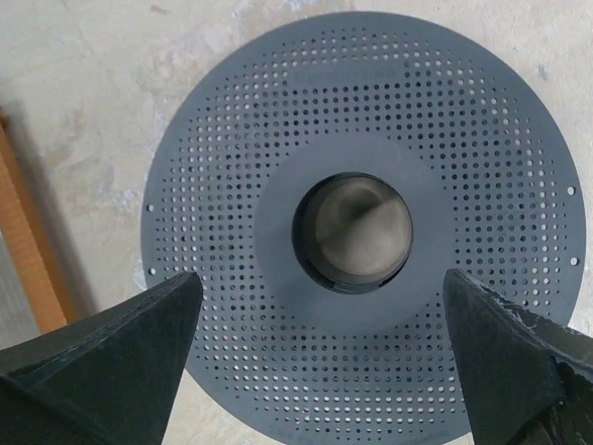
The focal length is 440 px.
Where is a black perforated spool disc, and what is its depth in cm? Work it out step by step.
Position in the image: (366, 93)
Endpoints: (142, 228), (584, 228)
Size in pixels = 584 − 142 = 442 px
Actual size ≈ 19.7 cm
Distance = focal length × actual size ÷ size in pixels = 440 × 19.7 ÷ 442 = 19.6 cm
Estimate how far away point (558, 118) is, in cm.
24.8
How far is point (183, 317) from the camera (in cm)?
13.1
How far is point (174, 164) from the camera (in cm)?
20.2
